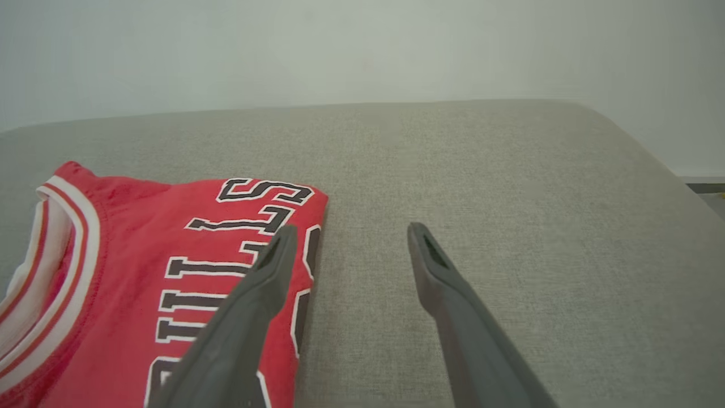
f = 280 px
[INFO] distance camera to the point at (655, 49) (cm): 47.0
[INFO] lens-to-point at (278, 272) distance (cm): 9.0
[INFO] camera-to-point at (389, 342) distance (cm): 17.0
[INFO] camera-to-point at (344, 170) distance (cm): 27.4
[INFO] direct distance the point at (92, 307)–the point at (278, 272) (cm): 15.6
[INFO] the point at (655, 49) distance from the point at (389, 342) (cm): 71.5
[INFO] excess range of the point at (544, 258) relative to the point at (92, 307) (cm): 4.3
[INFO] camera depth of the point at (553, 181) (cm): 25.9
